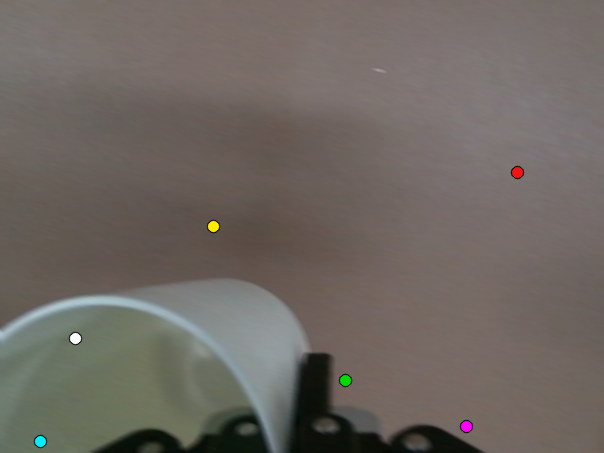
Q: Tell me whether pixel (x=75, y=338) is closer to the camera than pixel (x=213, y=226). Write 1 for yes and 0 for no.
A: 1
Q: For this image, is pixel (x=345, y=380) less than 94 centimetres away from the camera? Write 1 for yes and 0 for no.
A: 1
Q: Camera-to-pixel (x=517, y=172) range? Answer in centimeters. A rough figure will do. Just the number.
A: 38
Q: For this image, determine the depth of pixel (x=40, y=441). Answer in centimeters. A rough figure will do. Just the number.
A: 15
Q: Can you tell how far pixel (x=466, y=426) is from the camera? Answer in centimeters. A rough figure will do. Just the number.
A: 42
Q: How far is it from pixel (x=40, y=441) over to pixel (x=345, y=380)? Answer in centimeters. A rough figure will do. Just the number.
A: 30
